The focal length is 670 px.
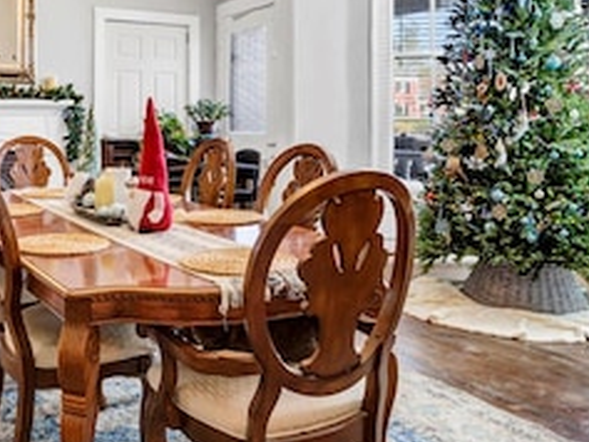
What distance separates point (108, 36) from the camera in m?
5.20

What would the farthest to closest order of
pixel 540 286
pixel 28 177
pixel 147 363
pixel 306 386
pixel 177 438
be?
pixel 540 286, pixel 28 177, pixel 177 438, pixel 147 363, pixel 306 386

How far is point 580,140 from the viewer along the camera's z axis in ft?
13.7

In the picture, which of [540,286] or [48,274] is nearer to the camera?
[48,274]

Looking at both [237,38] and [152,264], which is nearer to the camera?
[152,264]

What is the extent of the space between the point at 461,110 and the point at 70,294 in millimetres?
3339

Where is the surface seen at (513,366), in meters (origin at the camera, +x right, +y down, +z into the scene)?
(0.89, 0.60, 3.37)

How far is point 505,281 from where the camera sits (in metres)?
4.28

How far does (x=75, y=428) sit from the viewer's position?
4.97ft

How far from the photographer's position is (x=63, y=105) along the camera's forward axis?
4.74 meters

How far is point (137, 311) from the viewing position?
59.0 inches

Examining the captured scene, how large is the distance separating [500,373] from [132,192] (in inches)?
72.8

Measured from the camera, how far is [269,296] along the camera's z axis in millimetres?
1551

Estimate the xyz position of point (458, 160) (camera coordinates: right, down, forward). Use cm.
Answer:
(90, -38, 427)

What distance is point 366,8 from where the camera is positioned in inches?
209

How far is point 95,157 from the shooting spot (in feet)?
17.0

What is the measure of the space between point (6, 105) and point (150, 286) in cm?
359

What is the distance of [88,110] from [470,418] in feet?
11.8

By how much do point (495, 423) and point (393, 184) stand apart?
5.07 ft

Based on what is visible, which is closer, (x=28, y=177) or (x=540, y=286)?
(x=28, y=177)

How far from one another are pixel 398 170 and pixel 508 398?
2.74 metres

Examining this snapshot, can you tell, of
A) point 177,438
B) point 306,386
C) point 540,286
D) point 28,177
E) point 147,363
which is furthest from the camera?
point 540,286

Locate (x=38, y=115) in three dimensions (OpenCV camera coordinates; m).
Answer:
(-1.90, -0.77, 4.67)
